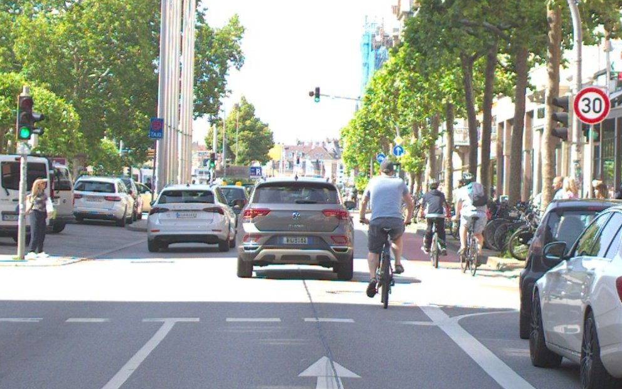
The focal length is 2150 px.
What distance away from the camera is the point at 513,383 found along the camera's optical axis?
16596 mm

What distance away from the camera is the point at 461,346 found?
20200mm

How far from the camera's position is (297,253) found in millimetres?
31775

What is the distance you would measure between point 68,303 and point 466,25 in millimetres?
31387

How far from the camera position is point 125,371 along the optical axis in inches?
673

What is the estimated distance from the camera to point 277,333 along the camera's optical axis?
21.2 m

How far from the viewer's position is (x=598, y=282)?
16143 mm

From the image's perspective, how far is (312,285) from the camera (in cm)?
3005

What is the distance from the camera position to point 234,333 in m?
21.2

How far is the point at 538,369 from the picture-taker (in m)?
18.0

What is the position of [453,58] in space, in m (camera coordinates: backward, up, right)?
(-63.61, 3.97, 4.21)

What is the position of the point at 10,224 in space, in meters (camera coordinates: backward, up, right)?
(-46.19, -0.63, -6.45)

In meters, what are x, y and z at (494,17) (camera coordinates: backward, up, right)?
(-51.42, 4.20, 4.40)
